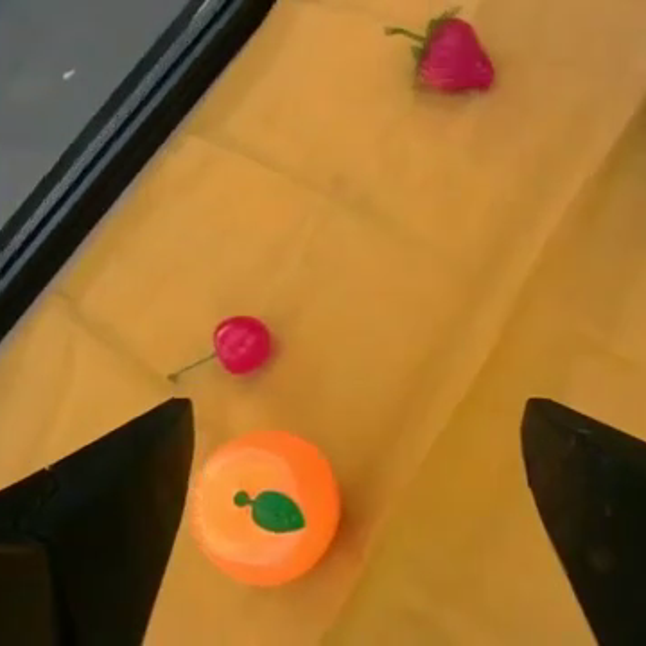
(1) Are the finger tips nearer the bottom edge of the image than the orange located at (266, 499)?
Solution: No
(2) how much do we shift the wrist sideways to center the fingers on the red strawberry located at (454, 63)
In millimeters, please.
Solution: Right by 65 mm
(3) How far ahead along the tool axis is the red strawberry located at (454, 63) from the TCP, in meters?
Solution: 0.202 m
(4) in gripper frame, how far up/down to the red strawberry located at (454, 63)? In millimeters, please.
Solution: Up by 80 mm
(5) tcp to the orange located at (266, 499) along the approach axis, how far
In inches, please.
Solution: 2.5 in
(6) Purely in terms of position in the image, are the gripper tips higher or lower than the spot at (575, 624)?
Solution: Higher
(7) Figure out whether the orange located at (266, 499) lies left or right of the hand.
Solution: Left
